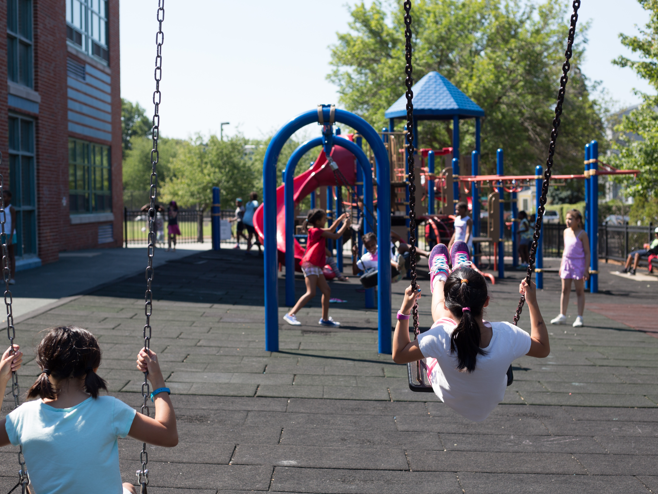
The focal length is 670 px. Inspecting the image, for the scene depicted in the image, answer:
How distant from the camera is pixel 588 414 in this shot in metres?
5.41

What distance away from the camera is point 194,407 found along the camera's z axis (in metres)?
5.39

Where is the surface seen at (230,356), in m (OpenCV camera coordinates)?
(-1.05, 1.16, 7.13)

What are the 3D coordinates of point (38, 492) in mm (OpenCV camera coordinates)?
(-1017, 862, 2362)

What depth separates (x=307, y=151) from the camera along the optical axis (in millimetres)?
10246

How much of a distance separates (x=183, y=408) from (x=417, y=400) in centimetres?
195

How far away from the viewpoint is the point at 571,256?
9070 mm

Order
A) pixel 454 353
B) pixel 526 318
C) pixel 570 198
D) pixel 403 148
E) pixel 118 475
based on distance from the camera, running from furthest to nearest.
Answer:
pixel 570 198 → pixel 403 148 → pixel 526 318 → pixel 454 353 → pixel 118 475

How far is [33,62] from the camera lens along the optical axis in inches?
572

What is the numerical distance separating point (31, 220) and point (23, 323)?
278 inches

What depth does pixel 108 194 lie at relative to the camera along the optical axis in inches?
828

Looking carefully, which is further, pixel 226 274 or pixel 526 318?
pixel 226 274

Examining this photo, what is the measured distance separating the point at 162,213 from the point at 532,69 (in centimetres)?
1568

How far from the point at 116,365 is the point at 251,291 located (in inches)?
230

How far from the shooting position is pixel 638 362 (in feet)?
23.8

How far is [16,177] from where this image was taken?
45.7ft

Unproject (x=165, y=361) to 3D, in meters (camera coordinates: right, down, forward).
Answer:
(-1.67, 1.17, 6.88)

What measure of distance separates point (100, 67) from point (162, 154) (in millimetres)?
57418

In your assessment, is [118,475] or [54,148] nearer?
[118,475]

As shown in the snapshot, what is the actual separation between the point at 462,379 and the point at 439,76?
16.6 meters

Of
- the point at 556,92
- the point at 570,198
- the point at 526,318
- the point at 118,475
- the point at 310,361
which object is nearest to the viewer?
the point at 118,475

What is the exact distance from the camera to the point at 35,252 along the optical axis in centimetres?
1465

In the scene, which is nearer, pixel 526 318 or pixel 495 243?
pixel 526 318
